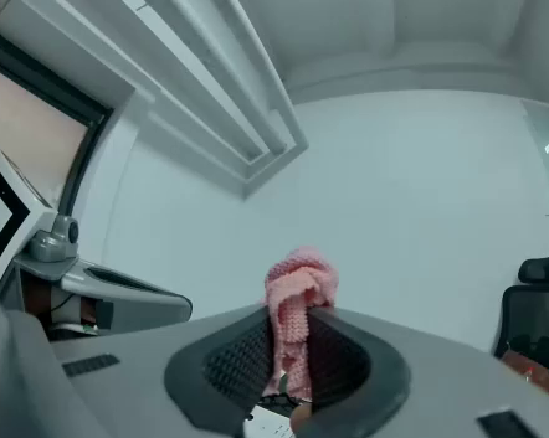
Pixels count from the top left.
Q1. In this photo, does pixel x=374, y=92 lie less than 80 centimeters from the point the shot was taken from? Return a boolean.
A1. false

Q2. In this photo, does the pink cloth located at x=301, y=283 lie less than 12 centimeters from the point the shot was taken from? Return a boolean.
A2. true

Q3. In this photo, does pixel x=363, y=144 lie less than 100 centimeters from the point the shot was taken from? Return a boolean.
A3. false

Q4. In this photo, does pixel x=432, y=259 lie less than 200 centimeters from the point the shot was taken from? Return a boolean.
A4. true

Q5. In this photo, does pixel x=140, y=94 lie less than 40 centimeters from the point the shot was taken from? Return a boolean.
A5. false

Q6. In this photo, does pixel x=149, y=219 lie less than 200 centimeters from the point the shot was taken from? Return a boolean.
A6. true

